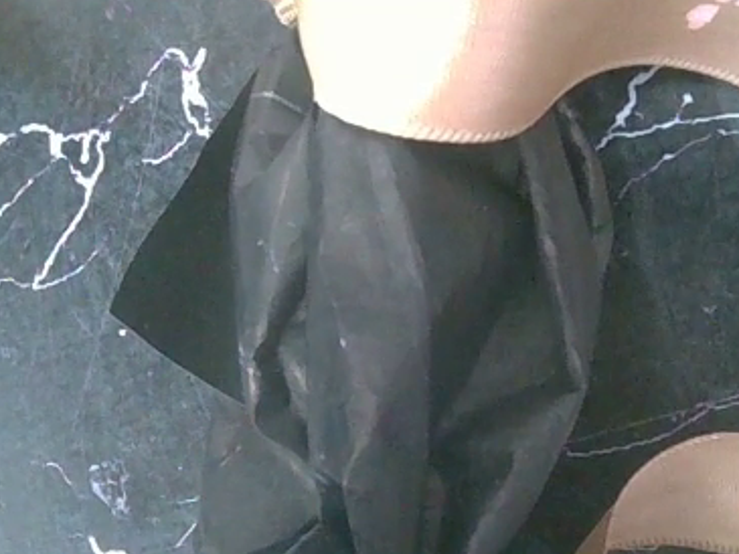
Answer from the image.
**Question:** Compute the depth of point (472, 128) in camera coordinates. Answer in a sentence.
**Answer:** Seen from the camera, point (472, 128) lies at a depth of 9.2 cm.

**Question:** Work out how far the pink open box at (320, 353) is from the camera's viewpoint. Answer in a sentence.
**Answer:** I can't spot any pink open box.

**Question:** Is point (7, 106) or is the black wrapping at (426, 322) the farther one from the camera? Answer in a sentence.
**Answer:** Comparing how far point (7, 106) and the black wrapping at (426, 322) are from the camera, the farther is point (7, 106).

**Question:** distance point (114, 488) and point (284, 23)
Answer in a sentence.
**Answer:** Between point (114, 488) and point (284, 23), the distance is 10.7 cm.

